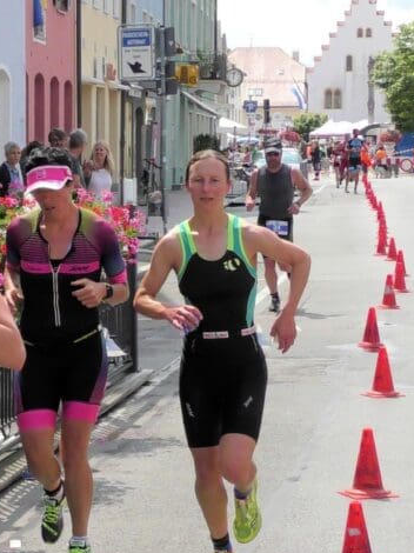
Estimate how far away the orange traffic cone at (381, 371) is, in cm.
1133.6
